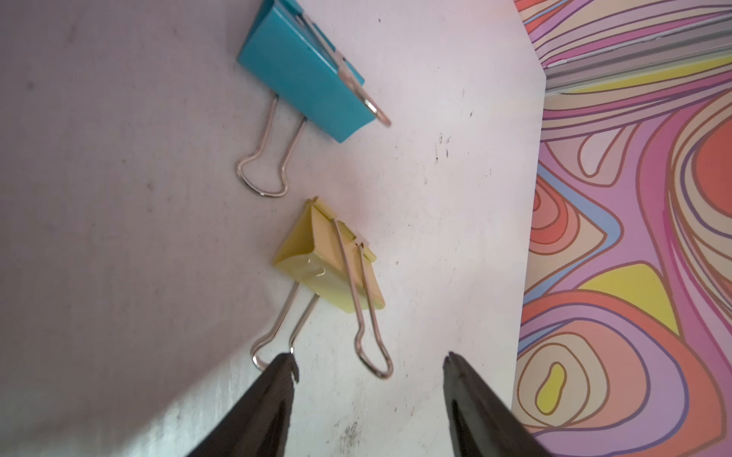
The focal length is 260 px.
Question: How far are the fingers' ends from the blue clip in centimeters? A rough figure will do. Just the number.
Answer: 11

